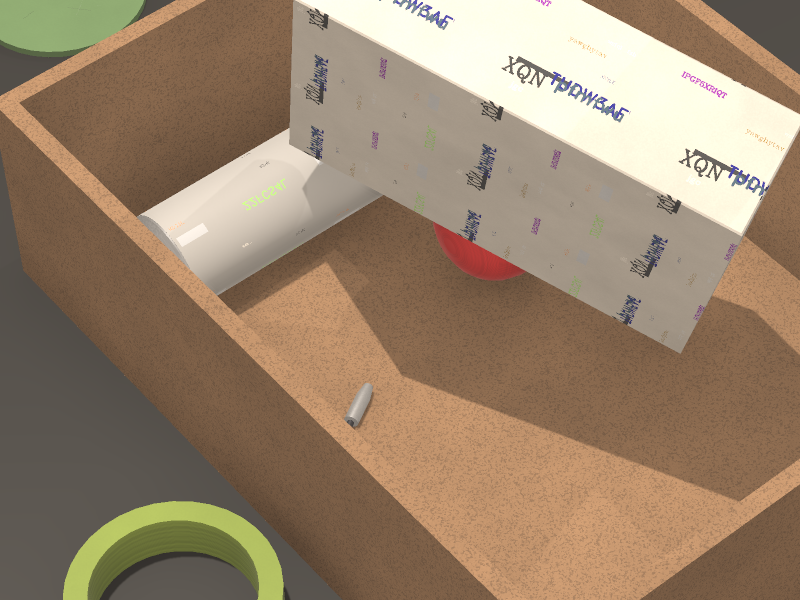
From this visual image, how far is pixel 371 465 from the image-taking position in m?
1.08

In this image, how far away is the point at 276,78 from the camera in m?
1.34

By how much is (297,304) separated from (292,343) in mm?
25

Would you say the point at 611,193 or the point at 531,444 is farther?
the point at 531,444

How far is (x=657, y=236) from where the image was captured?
3.706 ft

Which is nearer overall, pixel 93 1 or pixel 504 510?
pixel 504 510

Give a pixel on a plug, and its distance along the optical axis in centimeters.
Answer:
(359,405), 124.7 centimeters

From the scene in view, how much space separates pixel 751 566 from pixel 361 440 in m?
0.17

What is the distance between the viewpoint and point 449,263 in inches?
51.70

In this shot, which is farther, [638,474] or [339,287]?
[339,287]

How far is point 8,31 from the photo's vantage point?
1.43m

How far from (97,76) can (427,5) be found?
21.3 cm

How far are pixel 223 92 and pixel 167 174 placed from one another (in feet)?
0.17

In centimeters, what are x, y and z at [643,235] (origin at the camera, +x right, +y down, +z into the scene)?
(10.5, -2.8, 113.7)

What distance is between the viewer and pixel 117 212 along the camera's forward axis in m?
1.18

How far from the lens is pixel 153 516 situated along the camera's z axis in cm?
118.9

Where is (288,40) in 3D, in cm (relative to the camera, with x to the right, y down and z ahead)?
(-5.6, -13.1, 133.2)

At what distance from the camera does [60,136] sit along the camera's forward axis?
1261mm
